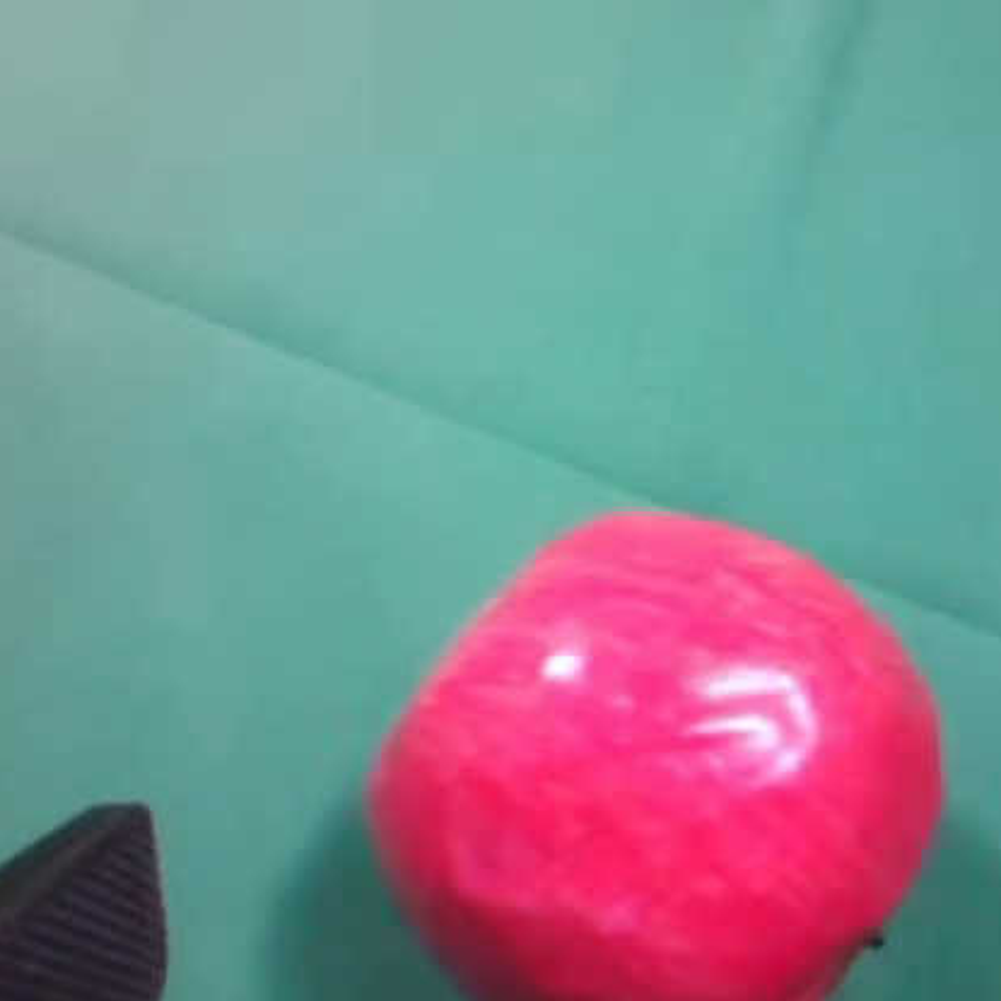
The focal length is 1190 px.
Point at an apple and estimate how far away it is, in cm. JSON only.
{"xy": [652, 809], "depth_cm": 13.8}
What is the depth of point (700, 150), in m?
0.242
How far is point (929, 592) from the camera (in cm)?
22.4
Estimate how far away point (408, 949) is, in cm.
20.8
